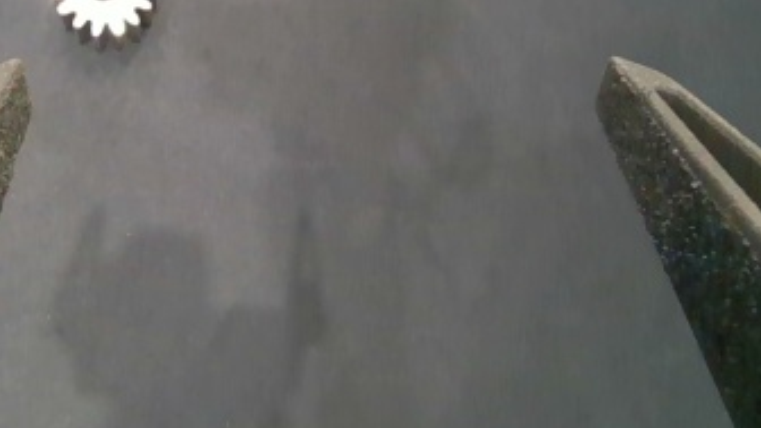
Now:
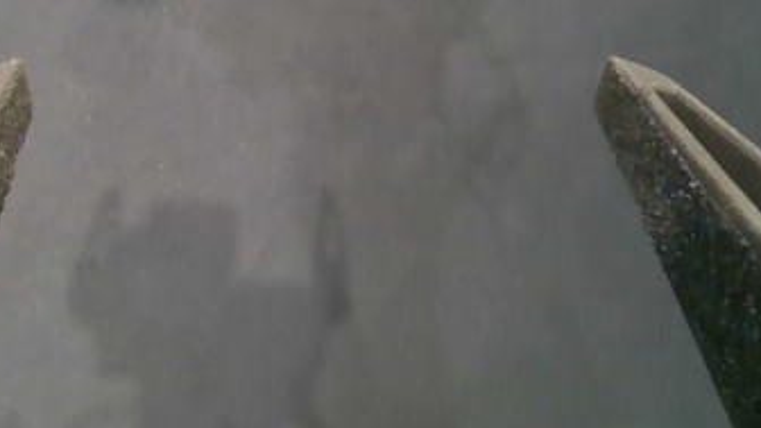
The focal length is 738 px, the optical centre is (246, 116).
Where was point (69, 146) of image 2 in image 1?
[36, 215]
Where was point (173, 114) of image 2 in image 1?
[139, 182]
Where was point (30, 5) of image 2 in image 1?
out of view
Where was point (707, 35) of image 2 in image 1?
hidden
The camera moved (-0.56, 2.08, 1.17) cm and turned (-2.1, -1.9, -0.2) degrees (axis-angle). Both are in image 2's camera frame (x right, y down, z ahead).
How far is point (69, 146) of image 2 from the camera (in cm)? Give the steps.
In image 1: (36, 215)
Lens distortion: small
Corrected for the turn = (36, 215) rotated by (2.1, 1.9, 0.2) degrees = (63, 186)
Parallax in y = 186 − 146 = 40 px
Pixels from centre = 186 − 116 = 70 px
Depth = (focal length × move down − pixels from centre × move ahead) / parallax = (738 × 2.08 − 70 × 1.17) / 40 = (1535.04 − 81.9) / 40 = 1453.14 / 40 = 36.3 cm
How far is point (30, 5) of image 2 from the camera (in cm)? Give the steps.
In image 1: out of view, so can't triangulate
Estimated depth ≈ 36.2 cm
